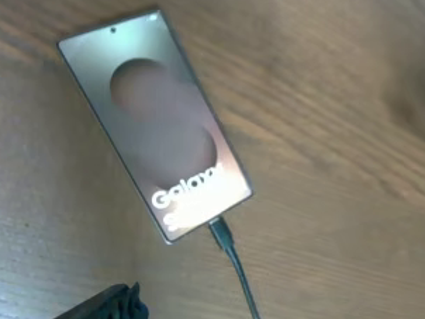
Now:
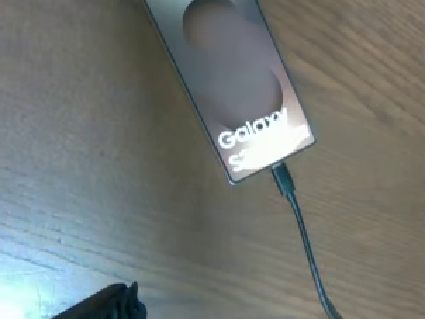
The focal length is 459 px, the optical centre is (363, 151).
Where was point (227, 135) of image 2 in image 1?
[161, 195]
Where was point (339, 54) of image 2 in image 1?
[273, 106]
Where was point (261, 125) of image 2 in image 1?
[195, 182]
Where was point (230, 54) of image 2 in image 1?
[160, 114]
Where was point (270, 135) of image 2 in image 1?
[206, 191]
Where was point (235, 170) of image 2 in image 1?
[171, 229]
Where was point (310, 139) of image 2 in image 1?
[247, 192]
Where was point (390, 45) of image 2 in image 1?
[322, 94]
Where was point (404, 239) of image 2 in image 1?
[349, 282]
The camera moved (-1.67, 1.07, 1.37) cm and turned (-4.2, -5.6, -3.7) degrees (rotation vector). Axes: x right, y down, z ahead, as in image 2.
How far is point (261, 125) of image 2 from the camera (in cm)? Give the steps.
In image 1: (195, 182)
Lens distortion: small
Without the rotation = (195, 182) rotated by (4.2, 5.6, 3.7) degrees = (244, 139)
Parallax in x = 244 − 261 = -17 px
Pixels from centre = 244 − 363 = -119 px
Depth = (focal length × move right − pixels from centre × move ahead) ÷ parallax = (459 × (-1.67) − (-119) × 1.37) ÷ (-17) = (-766.53 − (-163.03)) ÷ (-17) = -603.5 ÷ (-17) = 35.5 cm
